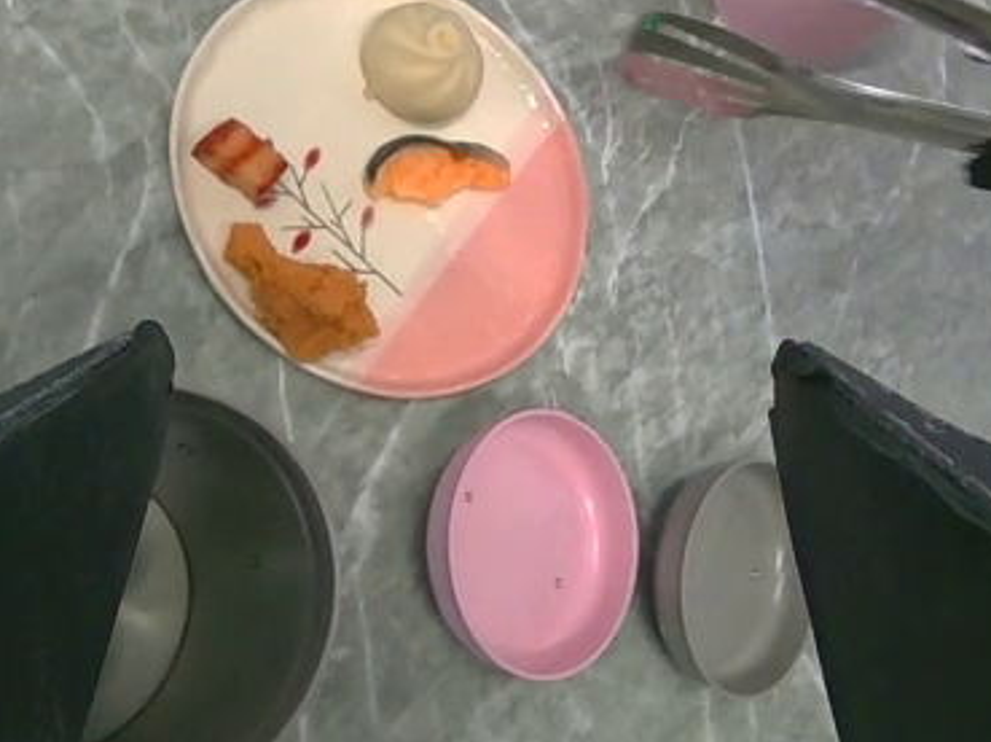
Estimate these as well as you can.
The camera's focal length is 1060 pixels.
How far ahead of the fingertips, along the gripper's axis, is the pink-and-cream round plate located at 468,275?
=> 8.7 inches
